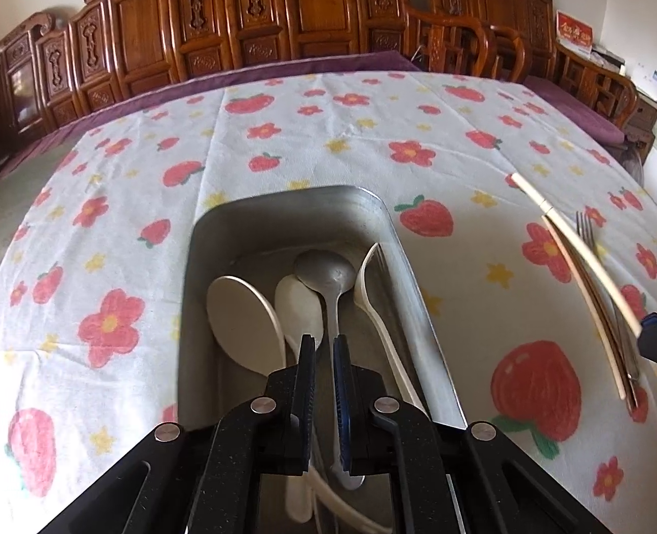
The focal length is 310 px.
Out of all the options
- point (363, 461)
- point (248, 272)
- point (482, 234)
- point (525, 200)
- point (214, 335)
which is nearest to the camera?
point (363, 461)

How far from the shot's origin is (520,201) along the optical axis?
0.900ft

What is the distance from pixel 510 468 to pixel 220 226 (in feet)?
0.66

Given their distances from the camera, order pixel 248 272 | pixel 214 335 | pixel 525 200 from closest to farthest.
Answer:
pixel 214 335
pixel 248 272
pixel 525 200

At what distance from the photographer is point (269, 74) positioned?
85.1 cm

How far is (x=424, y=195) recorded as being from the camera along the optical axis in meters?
0.28

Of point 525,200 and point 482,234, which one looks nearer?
point 482,234

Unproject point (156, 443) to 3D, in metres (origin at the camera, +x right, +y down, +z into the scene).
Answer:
(-0.042, 0.043, 0.059)

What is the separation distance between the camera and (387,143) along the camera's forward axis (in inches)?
13.27

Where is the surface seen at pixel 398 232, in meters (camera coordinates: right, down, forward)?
(0.057, -0.028, 0.248)

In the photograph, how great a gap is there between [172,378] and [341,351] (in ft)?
0.43

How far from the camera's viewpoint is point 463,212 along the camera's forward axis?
0.862 ft

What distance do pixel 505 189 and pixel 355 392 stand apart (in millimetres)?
294

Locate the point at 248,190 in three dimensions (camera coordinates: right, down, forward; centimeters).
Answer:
(-7.7, -7.4, 28.8)

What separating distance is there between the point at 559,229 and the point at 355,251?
0.21 m

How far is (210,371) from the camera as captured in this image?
165mm

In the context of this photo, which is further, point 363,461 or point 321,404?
point 321,404

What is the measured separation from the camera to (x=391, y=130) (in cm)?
35.8

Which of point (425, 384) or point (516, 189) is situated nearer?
point (425, 384)

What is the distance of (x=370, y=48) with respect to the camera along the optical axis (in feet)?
3.21

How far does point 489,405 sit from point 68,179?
1.931 feet

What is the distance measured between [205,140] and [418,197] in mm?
279

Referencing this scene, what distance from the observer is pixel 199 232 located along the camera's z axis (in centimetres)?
18.2
